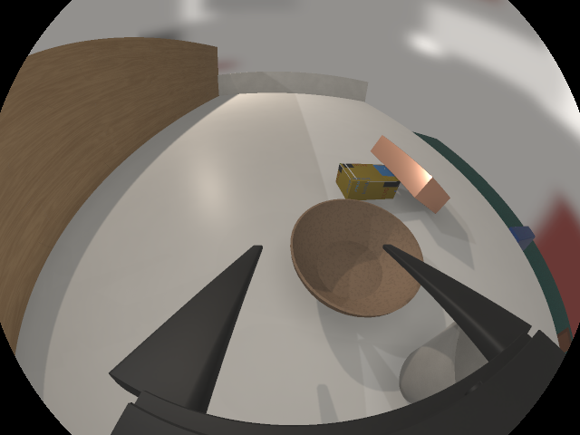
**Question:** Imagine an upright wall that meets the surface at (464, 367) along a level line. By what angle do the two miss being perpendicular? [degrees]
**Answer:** 80

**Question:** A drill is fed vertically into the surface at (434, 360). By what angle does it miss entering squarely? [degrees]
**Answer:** 81

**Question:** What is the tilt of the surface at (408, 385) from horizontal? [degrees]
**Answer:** 80

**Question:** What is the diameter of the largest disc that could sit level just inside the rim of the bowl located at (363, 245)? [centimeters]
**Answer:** 13.3

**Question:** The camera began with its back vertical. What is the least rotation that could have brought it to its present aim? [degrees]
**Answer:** 44

